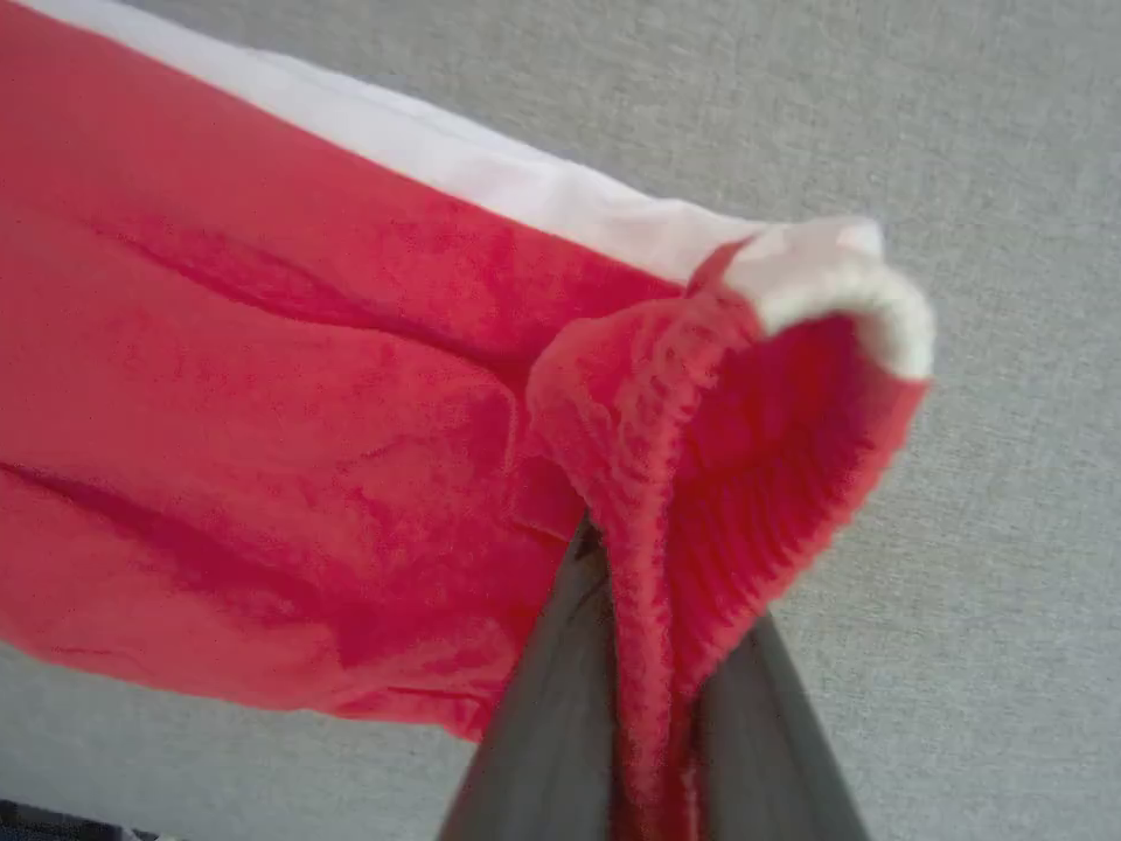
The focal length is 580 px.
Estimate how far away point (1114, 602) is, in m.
0.169
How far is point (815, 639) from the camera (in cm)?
16.0
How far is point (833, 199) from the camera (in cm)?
14.6
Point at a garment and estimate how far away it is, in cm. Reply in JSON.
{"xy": [285, 377], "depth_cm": 13.5}
